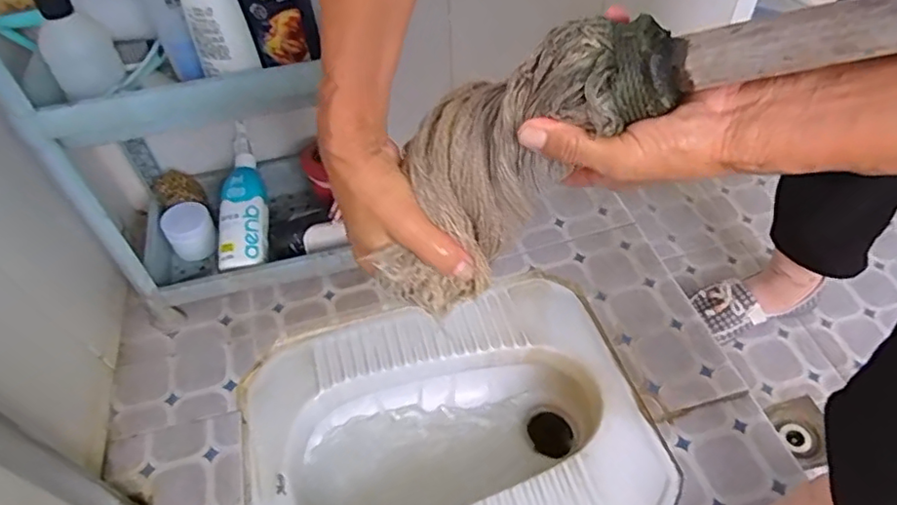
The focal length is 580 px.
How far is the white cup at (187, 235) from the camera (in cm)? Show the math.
Edges: (188, 201), (188, 261)
Actual size ≈ 9.2 cm
Apparent size = 261 - 201 = 60 px
Distance from the camera = focal length × actual size / apparent size = 580 × 9.2 / 60 = 88.9 cm
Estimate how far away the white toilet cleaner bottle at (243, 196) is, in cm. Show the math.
Edges: (240, 122), (240, 268)
Actual size ≈ 21.9 cm
Apparent size = 268 - 122 = 146 px
Distance from the camera = focal length × actual size / apparent size = 580 × 21.9 / 146 = 87.0 cm
